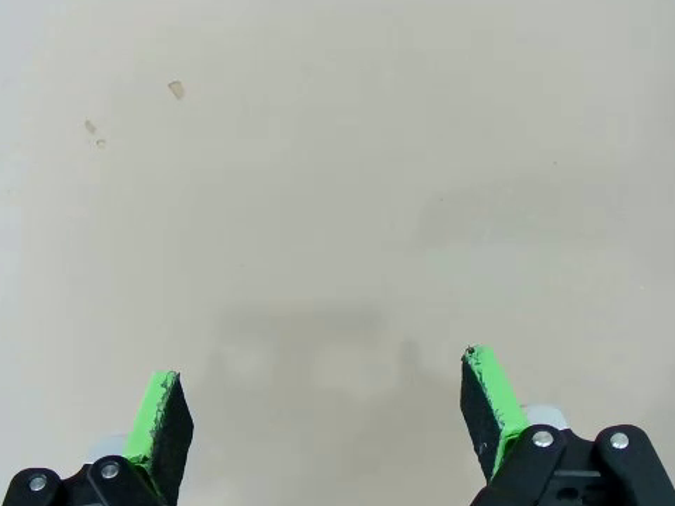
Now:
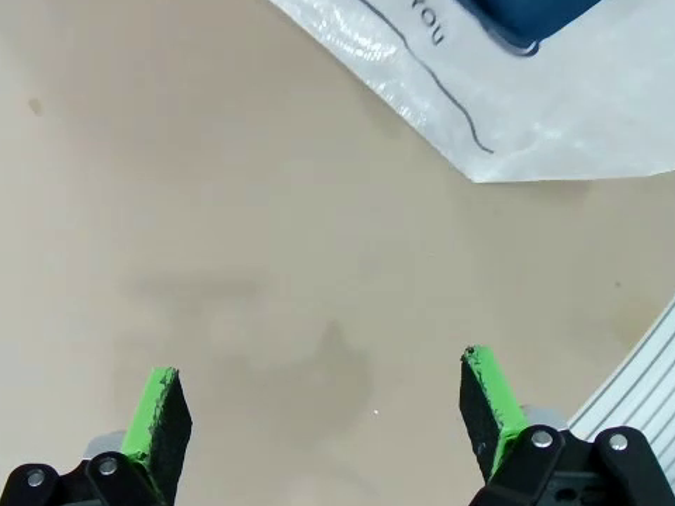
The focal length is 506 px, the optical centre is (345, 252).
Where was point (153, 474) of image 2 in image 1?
on the gripper
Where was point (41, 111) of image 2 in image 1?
[180, 87]
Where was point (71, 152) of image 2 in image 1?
[214, 135]
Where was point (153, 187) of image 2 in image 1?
[316, 183]
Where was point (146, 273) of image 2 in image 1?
[300, 286]
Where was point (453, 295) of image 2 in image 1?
[659, 337]
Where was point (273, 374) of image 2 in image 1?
[445, 422]
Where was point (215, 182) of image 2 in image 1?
[393, 181]
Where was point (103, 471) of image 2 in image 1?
on the gripper
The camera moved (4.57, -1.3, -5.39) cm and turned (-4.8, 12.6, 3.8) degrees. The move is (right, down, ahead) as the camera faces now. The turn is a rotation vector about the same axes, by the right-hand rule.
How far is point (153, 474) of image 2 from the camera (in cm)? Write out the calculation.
In image 1: it moves with the camera, so can't triangulate
Depth ~ 10.3 cm
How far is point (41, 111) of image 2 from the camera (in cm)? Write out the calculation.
In image 1: (180, 87)
Lens distortion: too large to triangulate
Depth ~ 28.6 cm
